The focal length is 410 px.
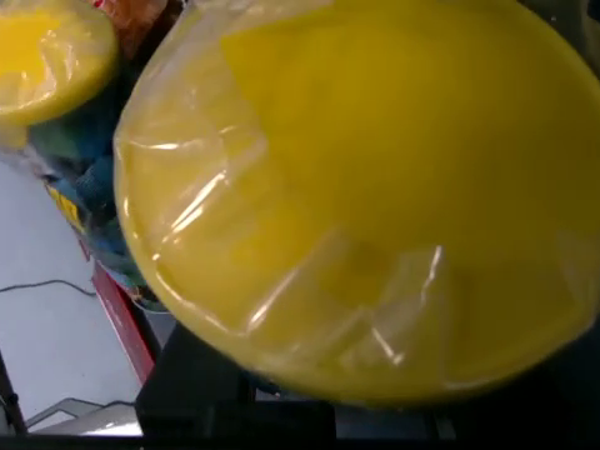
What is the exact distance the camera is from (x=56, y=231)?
1.40 metres

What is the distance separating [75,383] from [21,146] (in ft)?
4.20

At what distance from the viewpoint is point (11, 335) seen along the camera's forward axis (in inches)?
49.63

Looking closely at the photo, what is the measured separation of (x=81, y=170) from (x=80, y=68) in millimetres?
43

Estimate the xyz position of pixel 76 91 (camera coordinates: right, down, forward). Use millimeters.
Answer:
(-75, -45, 138)

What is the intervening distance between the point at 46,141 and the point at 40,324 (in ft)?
4.53

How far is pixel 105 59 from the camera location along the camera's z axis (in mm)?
143

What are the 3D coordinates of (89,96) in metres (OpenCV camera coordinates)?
(-0.073, -0.044, 0.141)

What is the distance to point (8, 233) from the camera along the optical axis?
1.38 m

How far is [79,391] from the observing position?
1180 mm

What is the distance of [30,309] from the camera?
4.261 ft

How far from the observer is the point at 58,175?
0.539ft

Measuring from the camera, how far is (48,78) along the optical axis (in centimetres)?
13.8

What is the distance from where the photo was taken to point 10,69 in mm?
142

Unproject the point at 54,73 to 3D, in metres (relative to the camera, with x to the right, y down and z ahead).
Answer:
(-0.084, -0.052, 0.139)

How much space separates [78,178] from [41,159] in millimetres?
16
